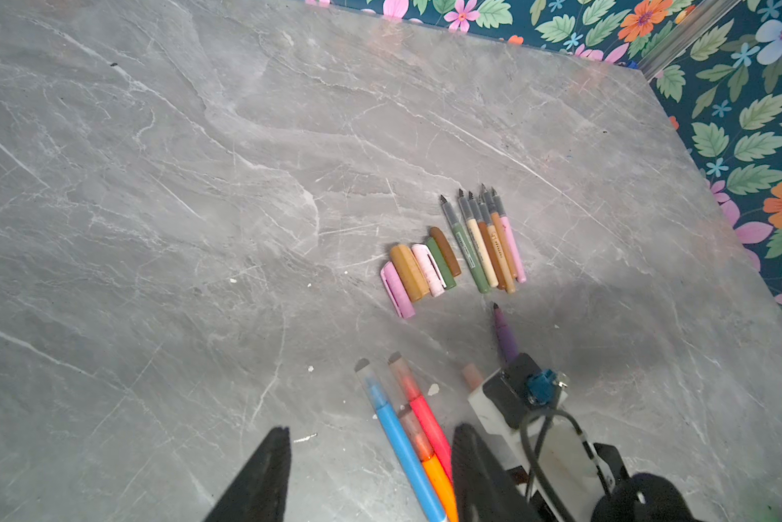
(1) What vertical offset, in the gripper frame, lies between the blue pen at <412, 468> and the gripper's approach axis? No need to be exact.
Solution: 19 centimeters down
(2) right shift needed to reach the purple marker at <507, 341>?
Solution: yes
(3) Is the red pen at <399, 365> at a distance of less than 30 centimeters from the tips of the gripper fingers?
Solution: yes
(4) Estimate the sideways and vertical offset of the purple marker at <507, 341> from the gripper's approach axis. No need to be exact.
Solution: 15 centimeters right and 15 centimeters down
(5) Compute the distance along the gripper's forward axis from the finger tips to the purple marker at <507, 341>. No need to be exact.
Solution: around 22 centimeters
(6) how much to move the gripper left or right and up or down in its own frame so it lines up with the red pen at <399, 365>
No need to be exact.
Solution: 3 centimeters right and 15 centimeters down
